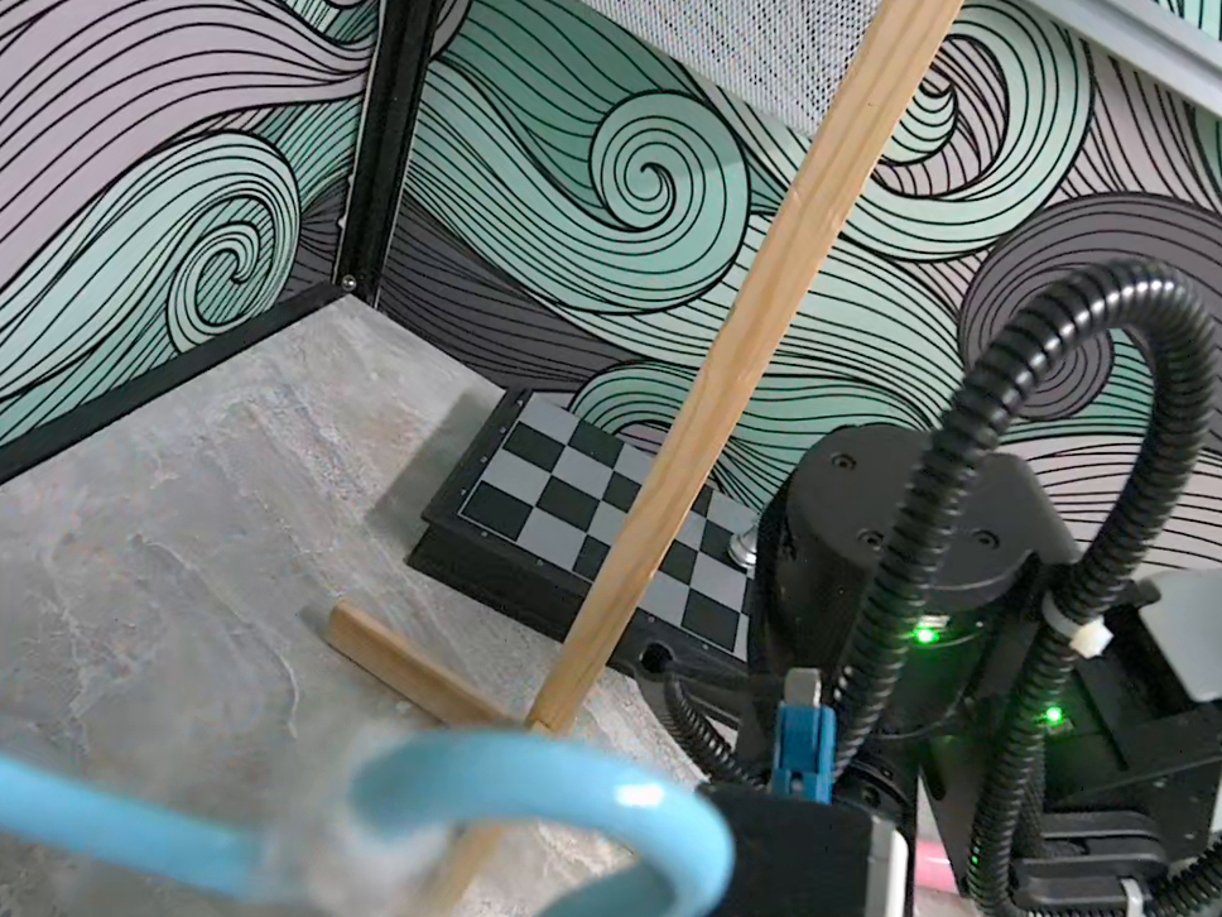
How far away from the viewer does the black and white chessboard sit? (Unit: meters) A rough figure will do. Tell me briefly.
About 0.57 meters.

